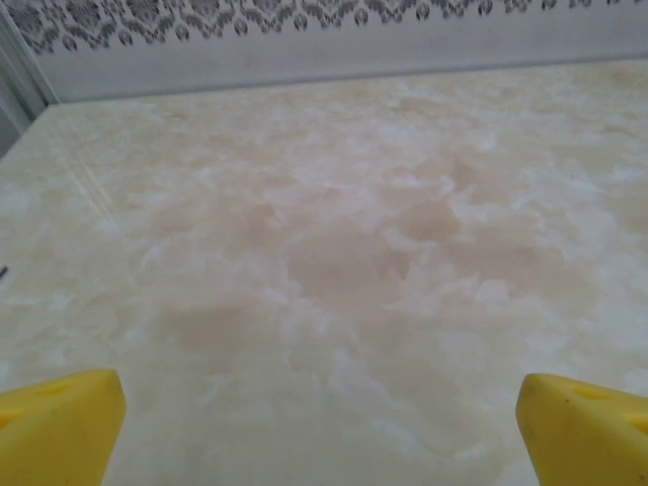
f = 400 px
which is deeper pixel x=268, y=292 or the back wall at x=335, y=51 The back wall at x=335, y=51
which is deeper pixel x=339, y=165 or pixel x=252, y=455 Pixel x=339, y=165
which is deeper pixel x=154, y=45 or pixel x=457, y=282 Pixel x=154, y=45
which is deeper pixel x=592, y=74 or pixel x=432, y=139 Pixel x=592, y=74
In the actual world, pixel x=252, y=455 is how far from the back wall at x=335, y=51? About 38 centimetres
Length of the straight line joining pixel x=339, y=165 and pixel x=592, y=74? About 26 centimetres
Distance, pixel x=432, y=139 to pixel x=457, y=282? About 14 centimetres
